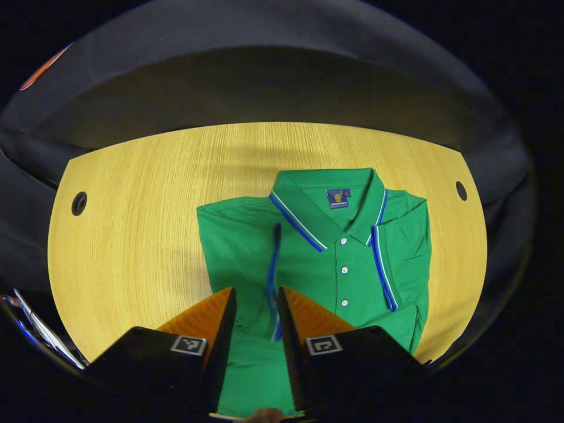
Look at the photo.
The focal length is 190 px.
Input: Checking: how far is the wooden tabletop at (133, 235) from my camera right now, in cm?
Output: roughly 23.0 cm
Input: Range to point (408, 145), in cm?
Output: roughly 32.4 cm
Input: Does point (212, 187) appear deeper in the image than point (202, 341)? Answer yes or no.
Output: yes
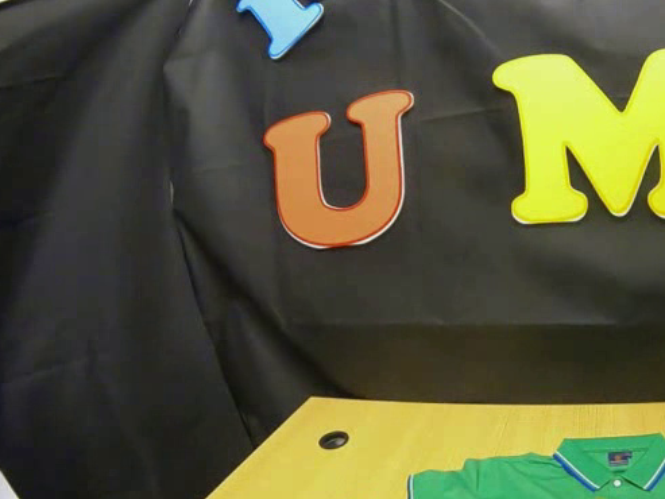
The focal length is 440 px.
Input: Checking: how far is point (265, 134) from my camera right now, in cm?
Output: roughly 83.7 cm
Input: Range to point (603, 294), in cm?
Output: roughly 51.4 cm
Input: Does point (258, 76) appear deeper in the image than point (470, 387)? Answer yes or no.
Output: yes
